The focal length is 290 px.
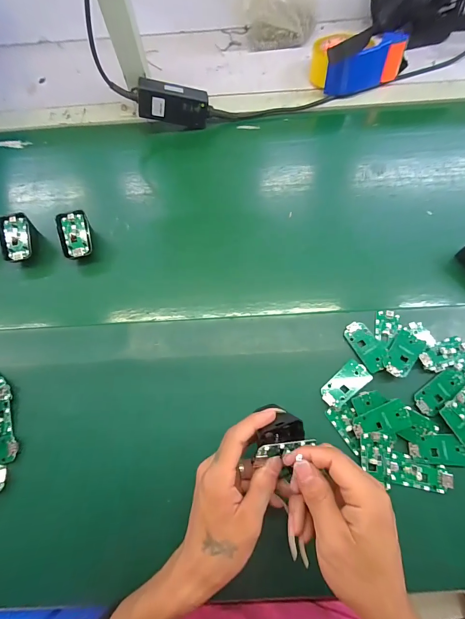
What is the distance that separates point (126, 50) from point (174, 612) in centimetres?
69.5

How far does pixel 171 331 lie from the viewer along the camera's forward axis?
0.384 m

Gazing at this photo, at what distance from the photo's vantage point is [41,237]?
463 mm

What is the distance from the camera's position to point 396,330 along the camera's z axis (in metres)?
0.374

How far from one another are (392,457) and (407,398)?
0.070 metres

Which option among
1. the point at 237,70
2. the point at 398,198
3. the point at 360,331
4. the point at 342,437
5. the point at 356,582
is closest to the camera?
the point at 356,582

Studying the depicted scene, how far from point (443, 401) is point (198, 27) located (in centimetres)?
85.3

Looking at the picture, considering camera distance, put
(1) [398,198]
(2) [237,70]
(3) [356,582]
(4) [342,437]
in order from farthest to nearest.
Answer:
(2) [237,70], (1) [398,198], (4) [342,437], (3) [356,582]

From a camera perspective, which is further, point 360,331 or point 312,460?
point 360,331

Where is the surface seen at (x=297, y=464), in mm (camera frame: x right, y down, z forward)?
(54, 130, 244)

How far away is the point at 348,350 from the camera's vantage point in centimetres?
36.9

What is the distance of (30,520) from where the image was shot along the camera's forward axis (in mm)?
329

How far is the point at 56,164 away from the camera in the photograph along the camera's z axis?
53.0 cm

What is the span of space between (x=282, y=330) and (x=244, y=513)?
20.3 centimetres

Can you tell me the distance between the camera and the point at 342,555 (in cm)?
21.3

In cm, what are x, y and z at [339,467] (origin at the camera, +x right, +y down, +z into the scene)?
(8.5, 12.6, 23.3)

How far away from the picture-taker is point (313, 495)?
0.235 meters

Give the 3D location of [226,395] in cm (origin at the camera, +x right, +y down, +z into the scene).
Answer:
(-0.7, 10.9, 37.4)

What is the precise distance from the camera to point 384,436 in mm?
327

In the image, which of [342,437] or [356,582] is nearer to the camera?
[356,582]

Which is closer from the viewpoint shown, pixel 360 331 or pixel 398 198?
pixel 360 331

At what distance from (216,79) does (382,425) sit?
67.4 cm

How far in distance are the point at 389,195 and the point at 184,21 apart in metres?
0.594
